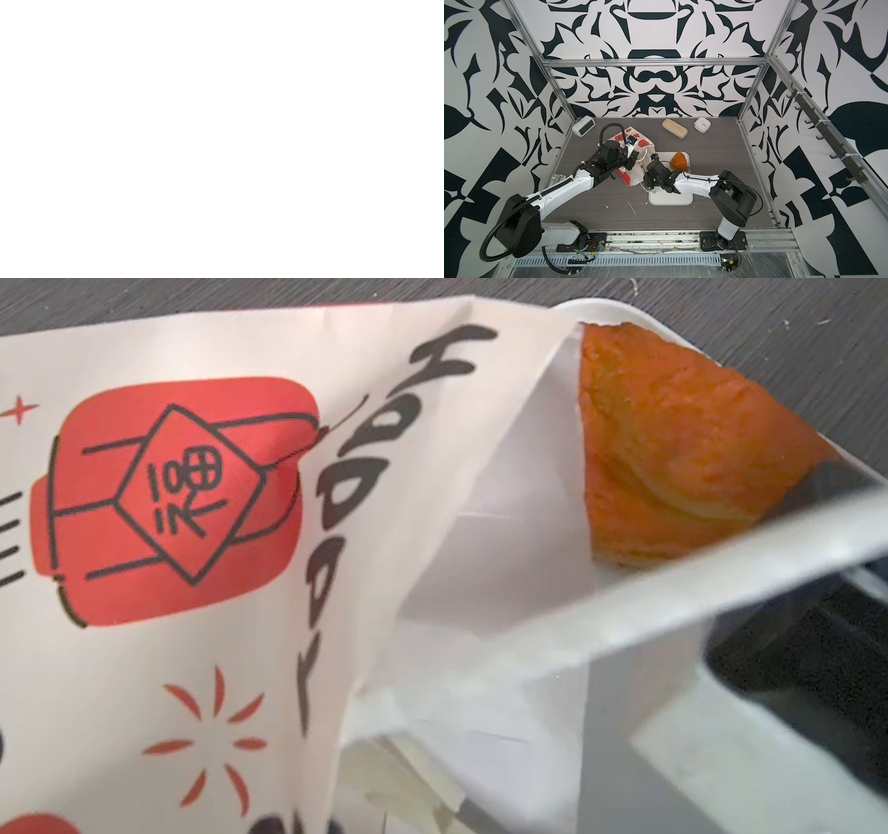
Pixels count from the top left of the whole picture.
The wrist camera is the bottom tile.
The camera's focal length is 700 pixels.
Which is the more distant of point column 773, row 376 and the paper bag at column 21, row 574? point column 773, row 376
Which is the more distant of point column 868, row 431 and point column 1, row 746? point column 868, row 431
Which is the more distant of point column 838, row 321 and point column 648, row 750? point column 838, row 321
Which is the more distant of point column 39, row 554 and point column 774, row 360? point column 774, row 360
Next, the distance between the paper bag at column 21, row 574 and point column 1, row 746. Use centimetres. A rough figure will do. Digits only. 3
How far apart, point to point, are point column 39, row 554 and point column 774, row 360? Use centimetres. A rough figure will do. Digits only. 35
